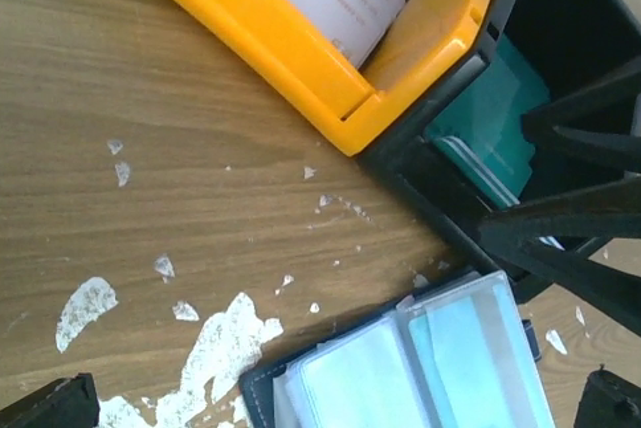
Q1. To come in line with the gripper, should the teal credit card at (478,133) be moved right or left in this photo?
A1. Left

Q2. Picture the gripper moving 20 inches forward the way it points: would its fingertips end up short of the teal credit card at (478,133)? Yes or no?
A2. No

